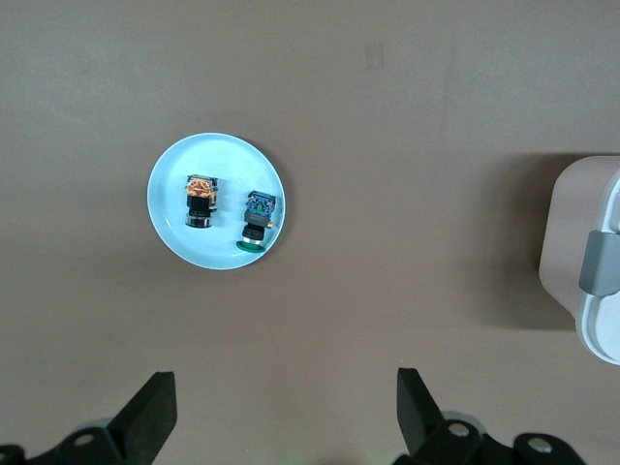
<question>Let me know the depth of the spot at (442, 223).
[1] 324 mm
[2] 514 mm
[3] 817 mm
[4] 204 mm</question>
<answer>[2] 514 mm</answer>
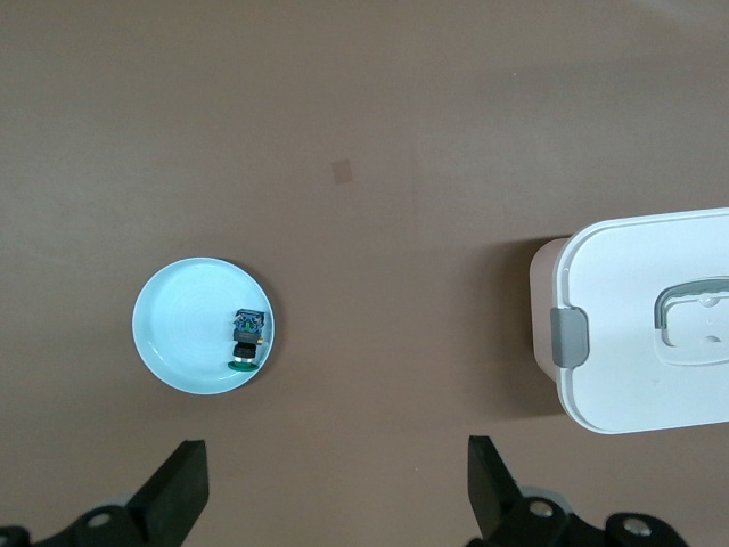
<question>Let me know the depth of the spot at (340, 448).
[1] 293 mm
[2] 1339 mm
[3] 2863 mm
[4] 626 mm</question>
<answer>[4] 626 mm</answer>
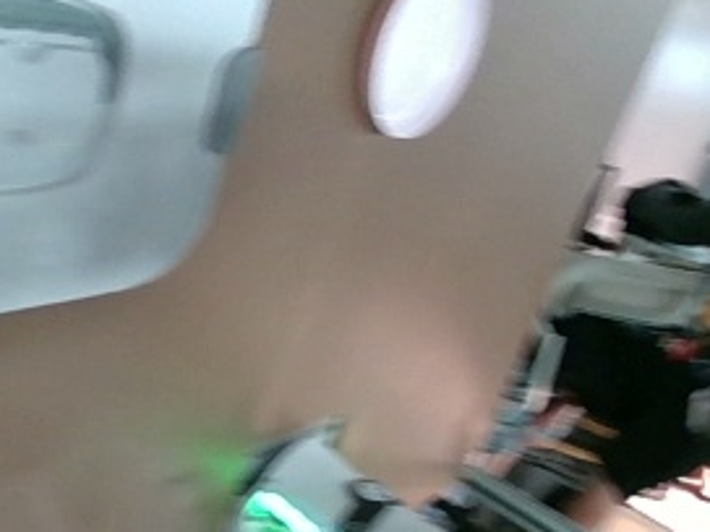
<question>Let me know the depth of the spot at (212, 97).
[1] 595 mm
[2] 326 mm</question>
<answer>[1] 595 mm</answer>
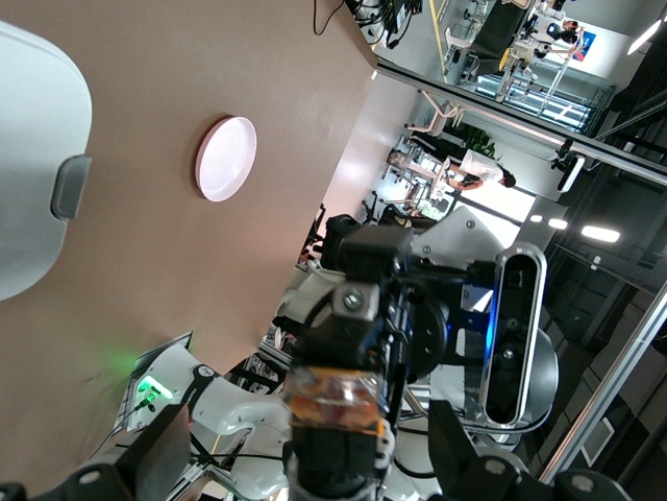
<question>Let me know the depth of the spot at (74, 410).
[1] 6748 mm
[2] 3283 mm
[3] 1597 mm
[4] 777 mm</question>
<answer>[4] 777 mm</answer>
